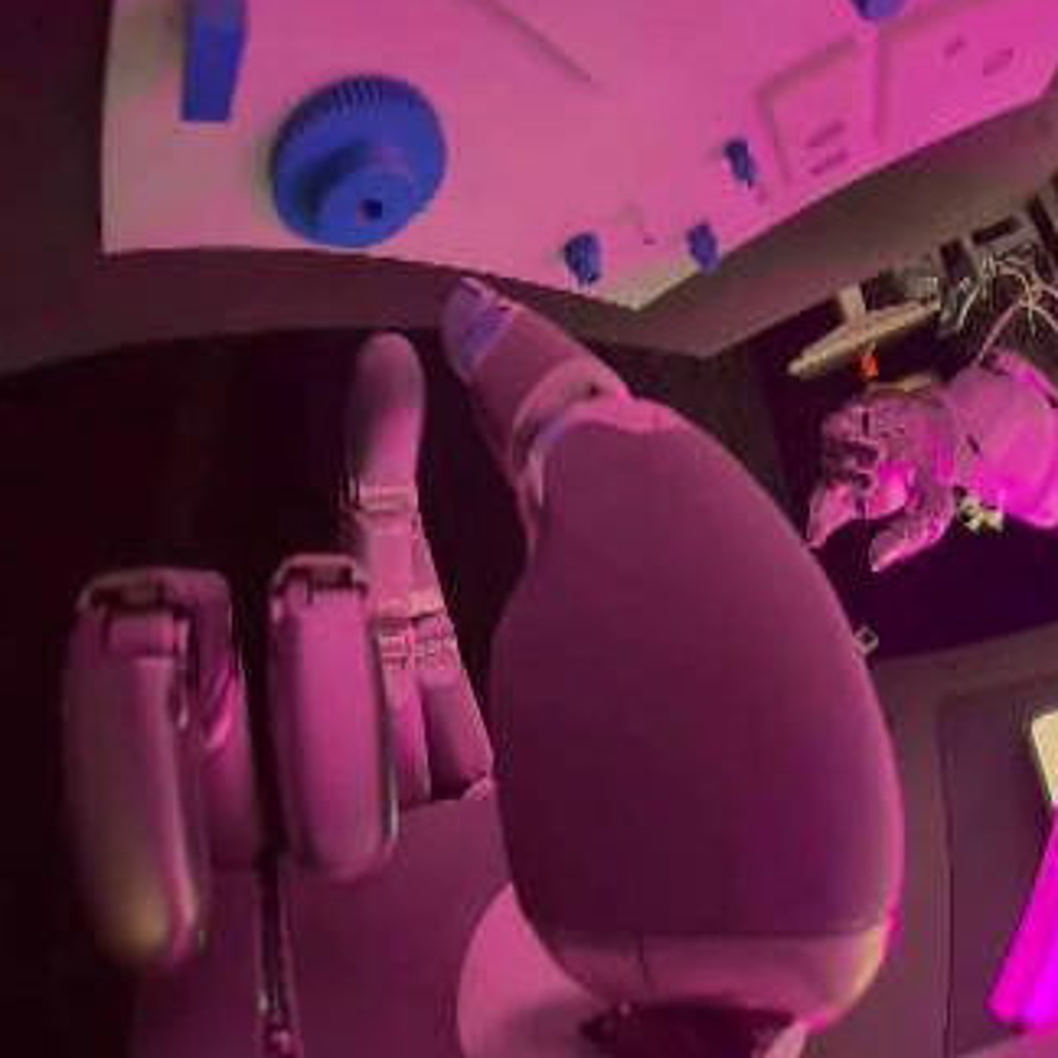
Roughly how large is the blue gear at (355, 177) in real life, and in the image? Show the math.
True size ≈ 4.7 cm
Opposite edges: (355, 80), (355, 246)
Size in pixels = 246 - 80 = 166 px
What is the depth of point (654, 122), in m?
0.156
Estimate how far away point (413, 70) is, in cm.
10.5
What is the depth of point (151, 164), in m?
0.090
